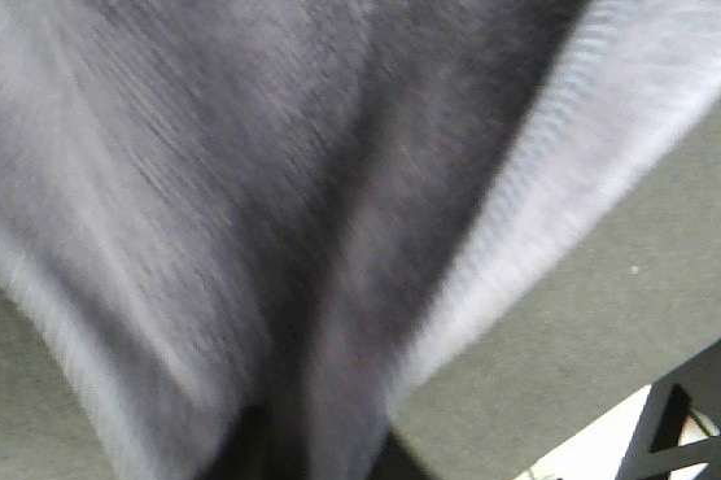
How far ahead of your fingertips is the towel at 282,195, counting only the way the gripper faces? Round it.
roughly 2 cm
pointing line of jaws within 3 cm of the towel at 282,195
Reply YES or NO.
NO
